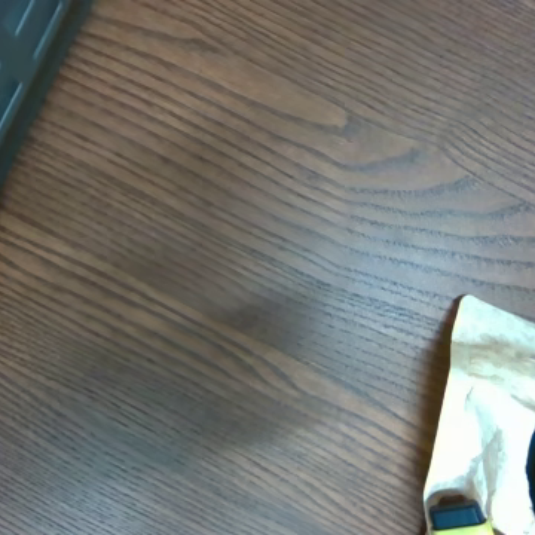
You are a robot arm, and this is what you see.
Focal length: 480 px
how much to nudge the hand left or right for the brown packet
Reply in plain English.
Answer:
12.8 cm right, roughly.
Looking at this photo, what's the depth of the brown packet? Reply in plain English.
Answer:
22.2 cm, roughly.
